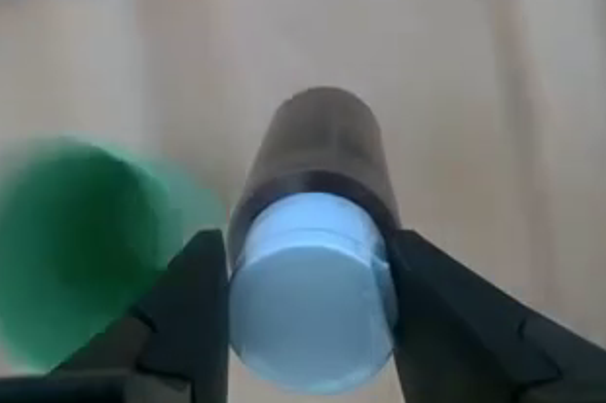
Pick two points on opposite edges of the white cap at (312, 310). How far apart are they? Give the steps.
True size: about 3.1 cm
Endpoints: (312, 193), (312, 392)
Size in pixels = 392 - 193 = 199 px
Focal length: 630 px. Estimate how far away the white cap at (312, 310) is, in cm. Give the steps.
Depth = focal length * true size / size in pixels = 630 * 3.1 / 199 = 9.8 cm
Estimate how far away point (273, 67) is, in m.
0.334
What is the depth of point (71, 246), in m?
0.261
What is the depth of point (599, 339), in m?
0.301
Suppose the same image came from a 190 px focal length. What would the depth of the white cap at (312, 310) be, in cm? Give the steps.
Depth = focal length * true size / size in pixels = 190 * 3.1 / 199 = 3.0 cm
